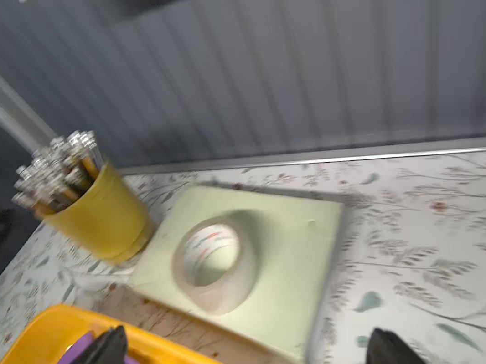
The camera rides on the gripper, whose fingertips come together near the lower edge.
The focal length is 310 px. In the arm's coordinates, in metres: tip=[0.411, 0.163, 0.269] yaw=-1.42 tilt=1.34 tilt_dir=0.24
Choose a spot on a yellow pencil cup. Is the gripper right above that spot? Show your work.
Yellow pencil cup: pixel (107, 223)
Spot straight below the gripper: below the picture
Error right in the picture ~ -0.278 m
Error up in the picture ~ 0.247 m
Picture right, in the arm's axes = (cos(yaw), sin(yaw)) = (cos(-1.42), sin(-1.42)) = (0.150, -0.989)
Picture up, in the arm's axes = (-sin(yaw), cos(yaw)) = (0.989, 0.150)
Move = error right * picture right + error up * picture up = -0.278 * (0.150, -0.989) + 0.247 * (0.989, 0.150) = (0.203, 0.312) m
New position = tip + move = (0.411, 0.163) + (0.203, 0.312) = (0.614, 0.475) m
Length of the move = sqrt(0.203**2 + 0.312**2) = 0.372 m
Lined up (within 0.02 m)? 0.372 >= 0.02, so no
